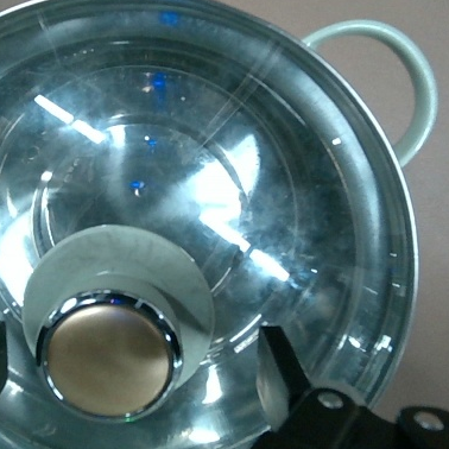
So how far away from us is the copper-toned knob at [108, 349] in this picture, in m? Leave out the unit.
0.138
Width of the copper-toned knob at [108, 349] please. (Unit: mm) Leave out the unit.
39
